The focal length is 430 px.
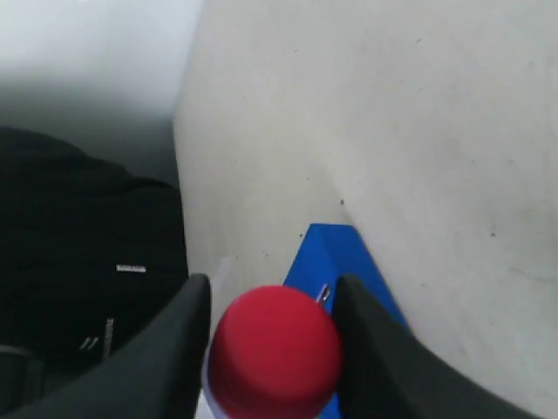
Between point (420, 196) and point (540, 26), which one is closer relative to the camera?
point (540, 26)

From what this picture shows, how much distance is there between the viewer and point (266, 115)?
12.96 inches

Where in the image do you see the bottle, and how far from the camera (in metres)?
(275,350), 0.093 metres

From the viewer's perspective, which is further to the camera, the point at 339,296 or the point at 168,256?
the point at 168,256

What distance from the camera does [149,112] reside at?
705 millimetres

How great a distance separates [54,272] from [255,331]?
14.98 inches

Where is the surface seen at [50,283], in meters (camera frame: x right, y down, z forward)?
(-0.212, 0.086, 0.404)

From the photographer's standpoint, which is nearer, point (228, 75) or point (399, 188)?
point (399, 188)

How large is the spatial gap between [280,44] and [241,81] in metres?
0.08

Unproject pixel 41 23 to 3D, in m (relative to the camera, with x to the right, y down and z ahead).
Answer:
(-0.315, -0.224, 0.577)

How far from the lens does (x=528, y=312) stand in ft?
0.39

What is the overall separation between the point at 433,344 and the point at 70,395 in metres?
0.12

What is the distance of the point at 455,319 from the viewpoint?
0.14 m

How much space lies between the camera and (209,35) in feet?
1.83

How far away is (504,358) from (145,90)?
65.2cm

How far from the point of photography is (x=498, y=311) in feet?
0.42

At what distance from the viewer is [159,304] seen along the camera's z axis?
431 mm

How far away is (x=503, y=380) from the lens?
0.12m
